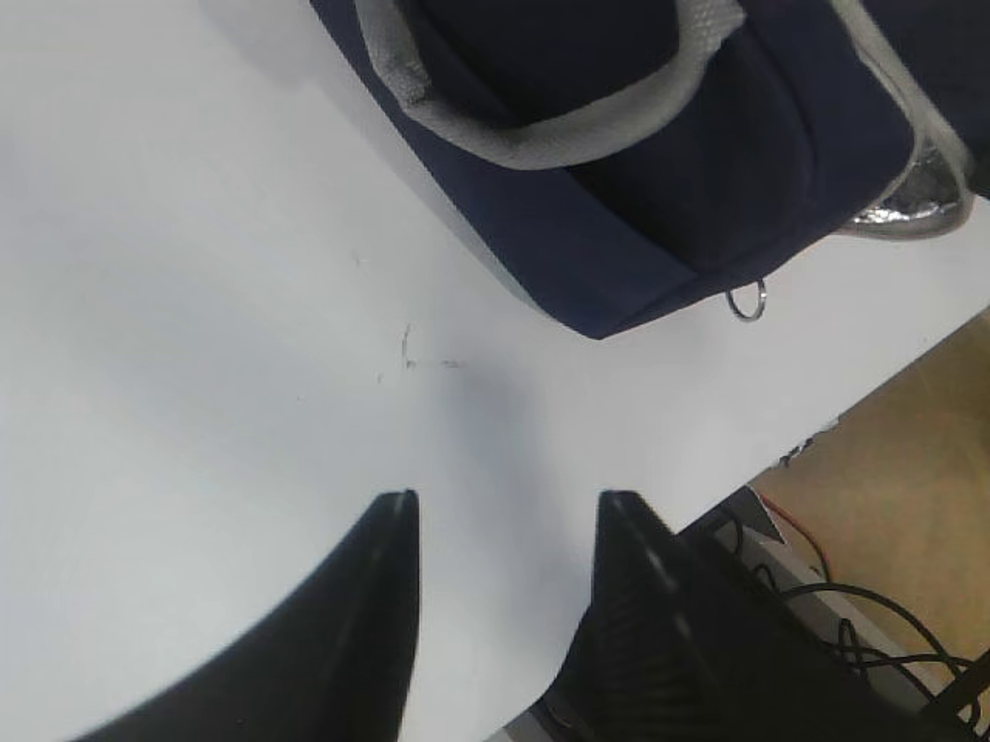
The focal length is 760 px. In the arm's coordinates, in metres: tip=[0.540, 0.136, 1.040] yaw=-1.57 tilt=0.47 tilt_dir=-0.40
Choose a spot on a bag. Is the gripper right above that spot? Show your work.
Bag: pixel (619, 172)
Going straight down, the gripper lands at: (401, 450)
Error right in the image ≈ 0.064 m
Error up in the image ≈ 0.104 m
Image right, in the arm's axes = (cos(yaw), sin(yaw)) = (cos(-1.57), sin(-1.57)) = (0.001, -1.000)
Image up, in the arm's axes = (-sin(yaw), cos(yaw)) = (1.000, 0.001)
Move = error right × image right + error up × image up = 0.064 × (0.001, -1.000) + 0.104 × (1.000, 0.001) = (0.104, -0.064) m
New position = tip + move = (0.540, 0.136) + (0.104, -0.064) = (0.644, 0.072) m
Distance to move = √(0.104² + (-0.064)²) = 0.122 m
Lined up (within 0.02 m)? 0.122 ≥ 0.02, so no
